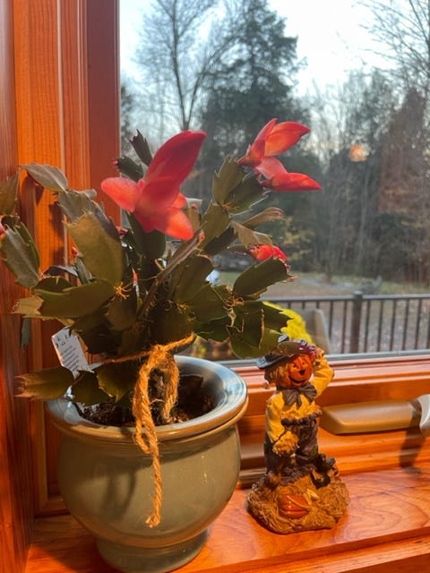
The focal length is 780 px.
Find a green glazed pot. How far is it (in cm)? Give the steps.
Position in the image: (128, 476)
Endpoints: (87, 528), (246, 401)
Size in the image = sqrt((246 - 87)^2 + (528 - 401)^2) = 203 px
Actual size: about 15.6 cm
Depth = focal length * actual size / size in the image = 780 * 15.6 / 203 = 59.9 cm
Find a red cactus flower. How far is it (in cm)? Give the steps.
Position in the image: (160, 187)
Endpoints: (140, 223), (192, 132)
Size in the image = sqrt((192 - 140)^2 + (223 - 132)^2) = 105 px
Actual size: about 6.6 cm
Depth = focal length * actual size / size in the image = 780 * 6.6 / 105 = 49.0 cm
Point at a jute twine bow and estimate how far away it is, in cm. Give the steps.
Position in the image: (144, 408)
Endpoints: (150, 526), (159, 344)
Size in the image = sqrt((159 - 150)^2 + (526 - 344)^2) = 182 px
Actual size: about 12.9 cm
Depth = focal length * actual size / size in the image = 780 * 12.9 / 182 = 55.3 cm
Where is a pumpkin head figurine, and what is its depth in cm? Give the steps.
Position in the image: (295, 442)
Endpoints: (295, 340), (295, 530)
Size in the image = 530 - 340 = 190 px
Actual size: about 17.1 cm
Depth = focal length * actual size / size in the image = 780 * 17.1 / 190 = 70.2 cm
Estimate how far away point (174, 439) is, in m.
0.576
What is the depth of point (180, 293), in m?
0.557
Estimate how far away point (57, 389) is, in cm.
57.1
